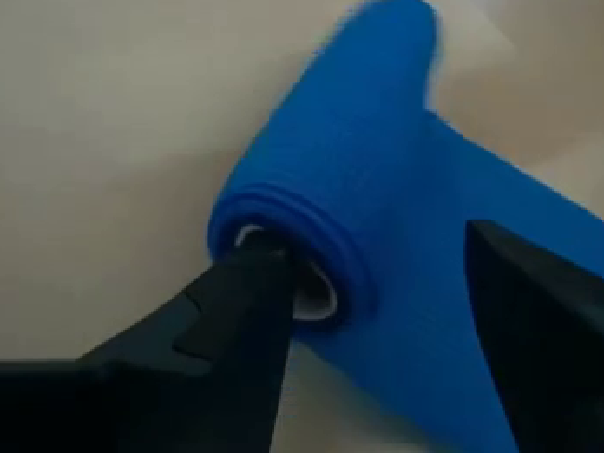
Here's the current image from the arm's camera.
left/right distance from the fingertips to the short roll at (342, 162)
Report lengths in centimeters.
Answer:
0.7 to the left
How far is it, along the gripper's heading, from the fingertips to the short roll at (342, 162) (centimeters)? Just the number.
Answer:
1.0
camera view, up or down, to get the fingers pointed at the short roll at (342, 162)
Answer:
up
